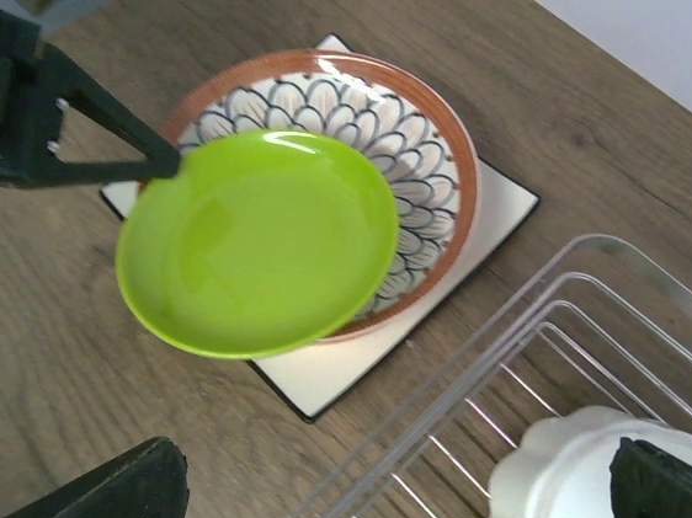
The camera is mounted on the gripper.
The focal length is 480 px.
Prompt: Which way should the rack at (603, 329) slide to reach the nearer side edge of the photo, left or right?
Response: right

Prompt: With x growing to the right, is centre_x minus the rack at (603, 329)'s x less than zero?
Response: yes

